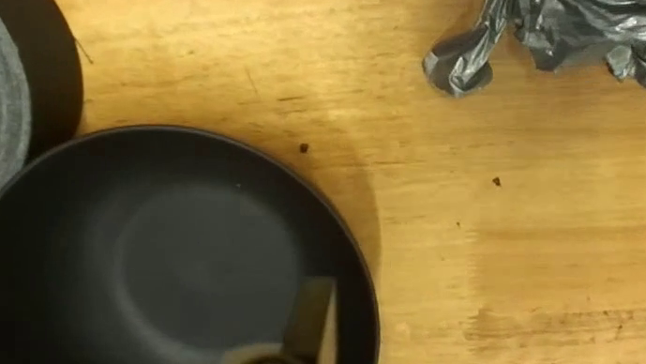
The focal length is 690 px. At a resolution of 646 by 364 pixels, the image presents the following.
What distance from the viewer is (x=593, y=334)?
0.334m

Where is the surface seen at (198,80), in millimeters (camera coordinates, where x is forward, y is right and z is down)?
(314, -54, -45)

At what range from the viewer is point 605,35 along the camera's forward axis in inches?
9.58

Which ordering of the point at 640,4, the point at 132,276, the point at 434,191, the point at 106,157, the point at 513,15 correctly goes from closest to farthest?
the point at 640,4, the point at 513,15, the point at 106,157, the point at 434,191, the point at 132,276

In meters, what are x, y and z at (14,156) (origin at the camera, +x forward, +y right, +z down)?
(0.288, -0.122, -0.010)

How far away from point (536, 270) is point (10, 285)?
0.238 m

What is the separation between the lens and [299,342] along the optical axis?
0.127m

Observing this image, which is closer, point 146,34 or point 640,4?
point 640,4

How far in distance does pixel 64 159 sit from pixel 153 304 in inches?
3.98

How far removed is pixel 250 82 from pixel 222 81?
0.49 inches

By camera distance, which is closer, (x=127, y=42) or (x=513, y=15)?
(x=513, y=15)

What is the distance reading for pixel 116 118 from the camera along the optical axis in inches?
12.81

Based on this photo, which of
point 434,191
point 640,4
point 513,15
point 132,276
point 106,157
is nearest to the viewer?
point 640,4

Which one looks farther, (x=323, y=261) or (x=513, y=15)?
(x=323, y=261)

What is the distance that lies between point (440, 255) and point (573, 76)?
0.340ft

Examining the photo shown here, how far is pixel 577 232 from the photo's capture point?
0.317 meters

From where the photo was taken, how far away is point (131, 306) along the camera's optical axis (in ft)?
1.152

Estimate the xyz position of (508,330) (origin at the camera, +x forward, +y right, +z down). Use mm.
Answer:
(339, 94, 76)

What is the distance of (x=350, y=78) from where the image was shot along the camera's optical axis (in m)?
0.306

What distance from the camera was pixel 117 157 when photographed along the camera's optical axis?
0.295m

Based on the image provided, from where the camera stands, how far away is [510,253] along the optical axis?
32.4cm

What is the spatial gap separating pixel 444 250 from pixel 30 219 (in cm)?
18.3

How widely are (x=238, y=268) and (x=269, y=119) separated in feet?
0.248
